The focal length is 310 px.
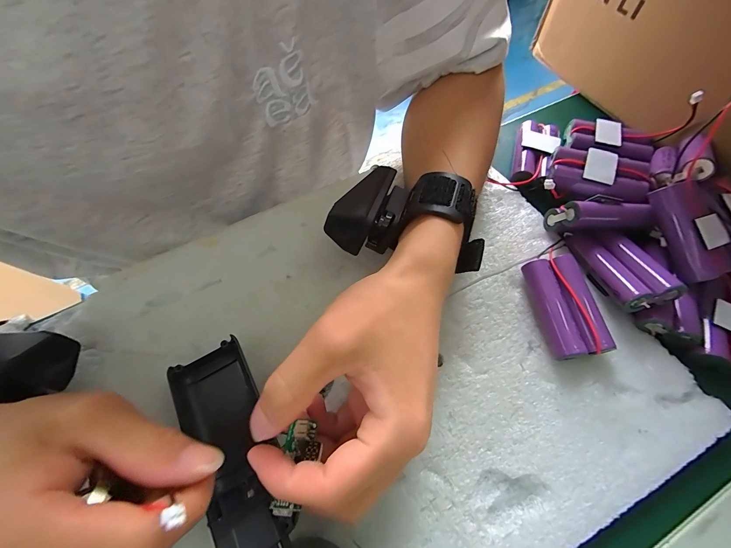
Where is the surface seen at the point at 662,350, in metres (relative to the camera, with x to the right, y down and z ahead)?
(0.194, 0.050, 0.205)

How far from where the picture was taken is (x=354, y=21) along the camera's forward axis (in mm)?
190

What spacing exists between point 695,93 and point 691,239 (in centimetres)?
12.3

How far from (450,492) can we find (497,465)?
31 millimetres

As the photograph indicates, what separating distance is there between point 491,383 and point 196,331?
0.199 meters

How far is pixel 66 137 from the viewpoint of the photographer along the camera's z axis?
154 millimetres

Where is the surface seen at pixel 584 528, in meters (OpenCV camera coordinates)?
(0.115, 0.133, 0.164)

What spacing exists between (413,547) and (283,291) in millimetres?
167

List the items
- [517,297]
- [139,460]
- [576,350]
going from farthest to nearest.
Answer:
[517,297]
[576,350]
[139,460]

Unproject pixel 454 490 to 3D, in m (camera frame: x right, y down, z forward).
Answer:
(0.049, 0.120, 0.173)

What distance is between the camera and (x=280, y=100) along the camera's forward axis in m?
0.207

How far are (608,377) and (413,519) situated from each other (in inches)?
5.70

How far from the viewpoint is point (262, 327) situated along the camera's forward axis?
8.55 inches

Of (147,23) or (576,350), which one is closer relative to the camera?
(147,23)

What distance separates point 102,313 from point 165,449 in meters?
0.154

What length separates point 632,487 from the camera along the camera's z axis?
0.559 feet

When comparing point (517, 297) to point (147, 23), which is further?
point (517, 297)

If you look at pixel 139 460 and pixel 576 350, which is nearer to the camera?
pixel 139 460

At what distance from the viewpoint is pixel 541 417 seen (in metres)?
0.187

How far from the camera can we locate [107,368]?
0.206m

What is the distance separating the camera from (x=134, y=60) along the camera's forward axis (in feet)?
0.461

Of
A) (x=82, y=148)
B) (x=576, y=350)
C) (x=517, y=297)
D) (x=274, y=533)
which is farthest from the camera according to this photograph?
(x=517, y=297)

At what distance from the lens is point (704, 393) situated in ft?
0.633
